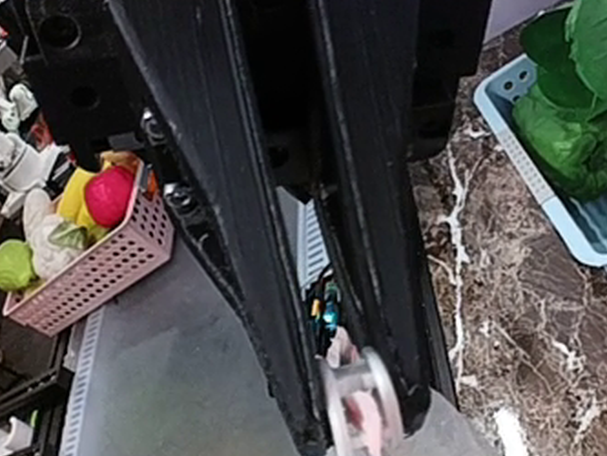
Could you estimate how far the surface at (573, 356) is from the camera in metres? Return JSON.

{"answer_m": 0.373}

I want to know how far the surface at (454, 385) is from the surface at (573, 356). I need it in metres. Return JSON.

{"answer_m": 0.088}

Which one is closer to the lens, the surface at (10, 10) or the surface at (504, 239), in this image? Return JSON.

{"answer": "surface at (504, 239)"}

